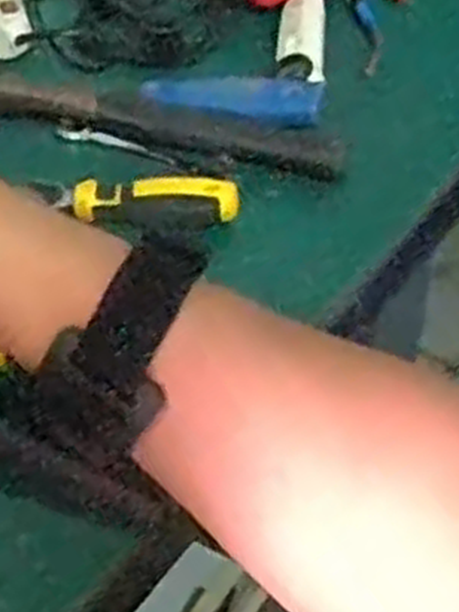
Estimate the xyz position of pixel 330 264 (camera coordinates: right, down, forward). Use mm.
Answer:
(58, -24, 573)

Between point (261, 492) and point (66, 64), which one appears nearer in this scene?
point (261, 492)

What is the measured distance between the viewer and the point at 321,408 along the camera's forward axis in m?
0.28

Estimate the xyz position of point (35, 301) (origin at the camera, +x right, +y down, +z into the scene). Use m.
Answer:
(-0.055, -0.001, 0.286)

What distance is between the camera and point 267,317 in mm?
302

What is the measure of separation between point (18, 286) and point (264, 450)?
0.276 feet

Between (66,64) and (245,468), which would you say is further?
(66,64)

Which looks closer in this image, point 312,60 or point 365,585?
point 365,585

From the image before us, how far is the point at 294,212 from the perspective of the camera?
0.57m

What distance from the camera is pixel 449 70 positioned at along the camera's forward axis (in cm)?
70.5

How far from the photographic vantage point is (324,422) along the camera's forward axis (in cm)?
28.3

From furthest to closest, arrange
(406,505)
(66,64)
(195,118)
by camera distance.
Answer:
(66,64) → (195,118) → (406,505)

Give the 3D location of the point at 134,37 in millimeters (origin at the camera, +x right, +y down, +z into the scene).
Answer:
(-61, -175, 664)

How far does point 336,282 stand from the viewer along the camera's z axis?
0.57 m

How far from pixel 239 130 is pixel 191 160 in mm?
32

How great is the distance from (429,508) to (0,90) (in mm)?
398

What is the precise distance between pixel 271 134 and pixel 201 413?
31.5 cm

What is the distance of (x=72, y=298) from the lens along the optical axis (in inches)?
11.18

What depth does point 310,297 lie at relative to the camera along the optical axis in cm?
57.6

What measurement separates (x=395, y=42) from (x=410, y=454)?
0.50 metres

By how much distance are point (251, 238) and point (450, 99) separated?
0.22 metres

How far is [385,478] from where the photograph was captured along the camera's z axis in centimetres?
28.2

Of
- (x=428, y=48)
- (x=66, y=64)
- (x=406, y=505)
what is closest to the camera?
(x=406, y=505)
